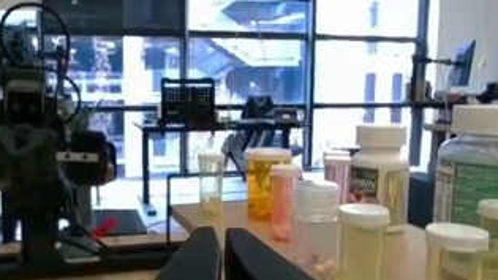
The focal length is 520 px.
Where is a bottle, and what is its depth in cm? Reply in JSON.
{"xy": [380, 165], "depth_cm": 42.3}
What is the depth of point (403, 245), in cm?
42.5
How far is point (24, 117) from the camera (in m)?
0.59
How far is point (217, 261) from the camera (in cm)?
8.7
